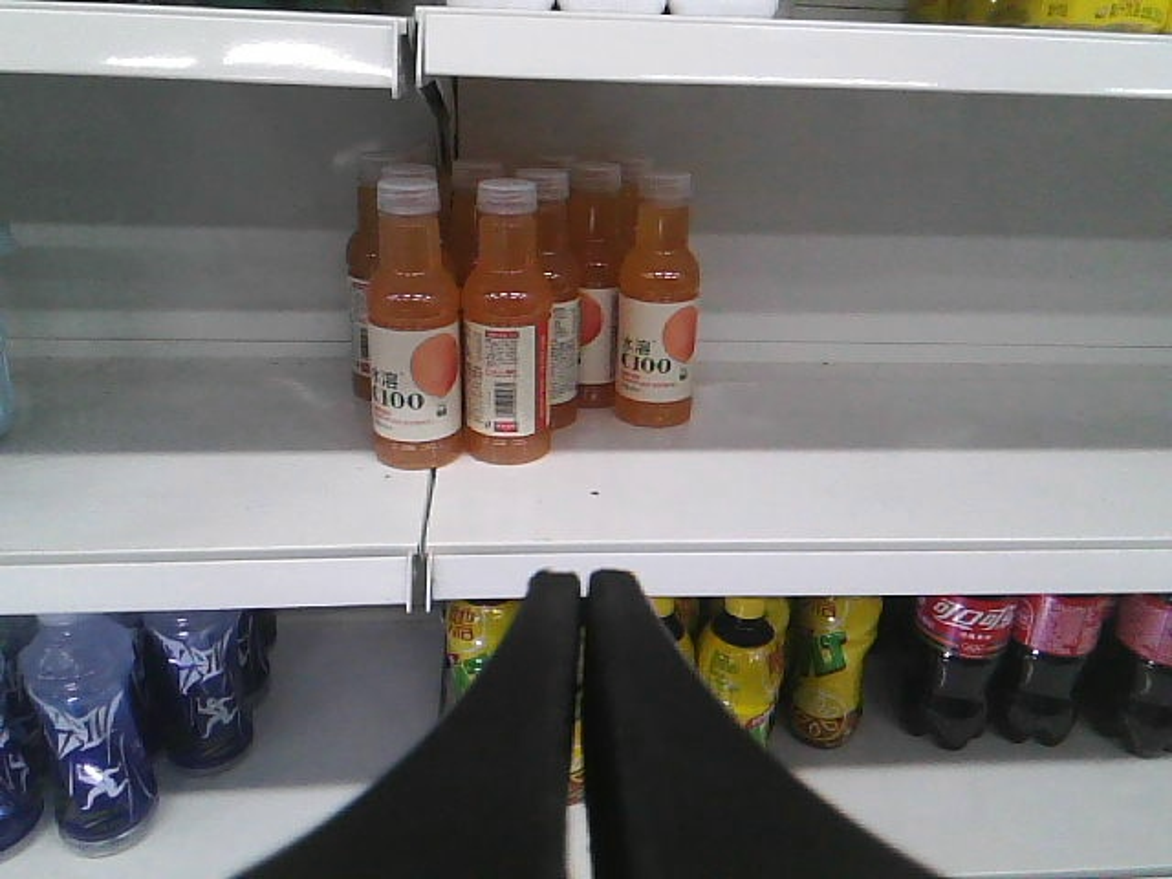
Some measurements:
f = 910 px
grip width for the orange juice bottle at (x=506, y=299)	57 mm.
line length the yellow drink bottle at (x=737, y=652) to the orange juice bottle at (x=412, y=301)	345 mm.
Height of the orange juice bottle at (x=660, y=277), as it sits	185 mm.
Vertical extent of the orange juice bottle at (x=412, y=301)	190 mm.
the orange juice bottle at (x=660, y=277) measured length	197 mm.
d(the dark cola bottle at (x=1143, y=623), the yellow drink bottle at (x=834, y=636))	266 mm.
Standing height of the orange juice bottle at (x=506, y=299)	189 mm.
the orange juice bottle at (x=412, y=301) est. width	58 mm.
